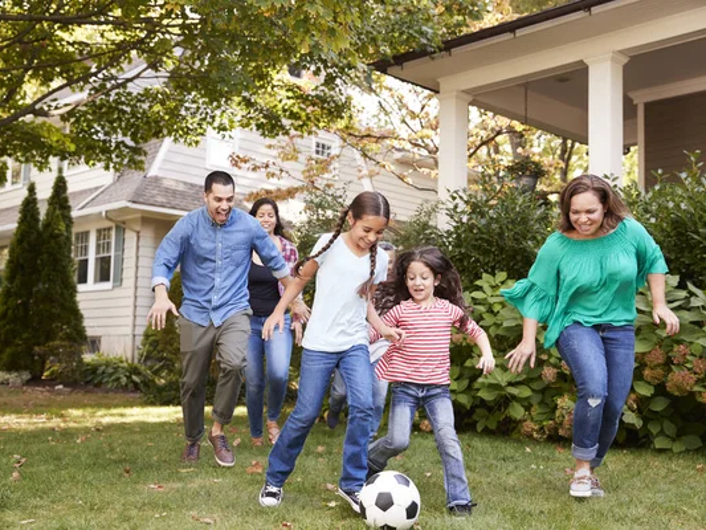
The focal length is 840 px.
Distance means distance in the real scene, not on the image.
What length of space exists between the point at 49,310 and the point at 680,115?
12.3m

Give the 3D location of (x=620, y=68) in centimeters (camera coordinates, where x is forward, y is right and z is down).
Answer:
(1051, 333, -245)

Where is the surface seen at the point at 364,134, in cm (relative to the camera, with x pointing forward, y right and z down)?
(1978, 28, -306)

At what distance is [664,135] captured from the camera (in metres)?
13.6

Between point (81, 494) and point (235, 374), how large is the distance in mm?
1435

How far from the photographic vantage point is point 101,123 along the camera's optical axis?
13272 millimetres

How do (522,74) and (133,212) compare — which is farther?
(133,212)

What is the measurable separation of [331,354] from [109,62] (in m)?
8.37

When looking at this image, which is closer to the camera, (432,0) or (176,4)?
(176,4)

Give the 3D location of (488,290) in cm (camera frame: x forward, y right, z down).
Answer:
(825, 132, 25)

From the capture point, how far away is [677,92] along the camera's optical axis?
42.9 feet

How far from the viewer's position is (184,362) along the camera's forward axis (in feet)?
20.6

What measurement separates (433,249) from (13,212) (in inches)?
825

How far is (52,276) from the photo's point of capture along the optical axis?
1706 cm

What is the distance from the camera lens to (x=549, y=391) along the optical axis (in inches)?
300

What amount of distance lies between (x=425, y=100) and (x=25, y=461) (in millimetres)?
15308

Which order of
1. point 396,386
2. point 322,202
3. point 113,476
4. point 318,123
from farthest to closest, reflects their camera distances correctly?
point 318,123, point 322,202, point 113,476, point 396,386

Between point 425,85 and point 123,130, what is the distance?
15.8ft

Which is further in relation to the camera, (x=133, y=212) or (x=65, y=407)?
(x=133, y=212)

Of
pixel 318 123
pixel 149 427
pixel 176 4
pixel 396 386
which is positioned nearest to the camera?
pixel 396 386

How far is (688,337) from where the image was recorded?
6768 mm

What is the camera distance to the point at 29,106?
1148cm

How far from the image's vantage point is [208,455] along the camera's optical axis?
22.3 ft
